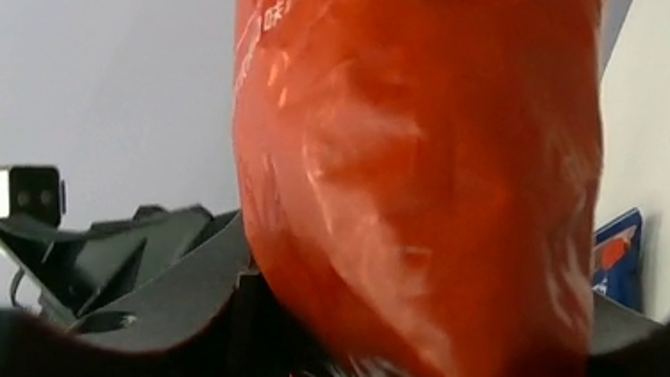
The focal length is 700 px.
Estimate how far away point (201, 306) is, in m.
0.08
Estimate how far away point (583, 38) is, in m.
0.08
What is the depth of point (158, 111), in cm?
78.2
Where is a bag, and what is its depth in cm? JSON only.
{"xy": [417, 133], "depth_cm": 7.3}
